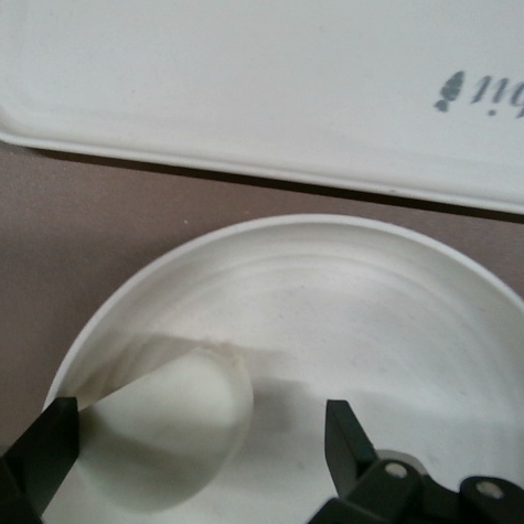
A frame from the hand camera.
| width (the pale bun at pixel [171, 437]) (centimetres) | 4.3 |
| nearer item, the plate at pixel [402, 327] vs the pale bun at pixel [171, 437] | pale bun |
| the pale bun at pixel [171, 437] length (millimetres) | 64 |
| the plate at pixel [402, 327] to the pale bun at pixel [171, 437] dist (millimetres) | 96 |
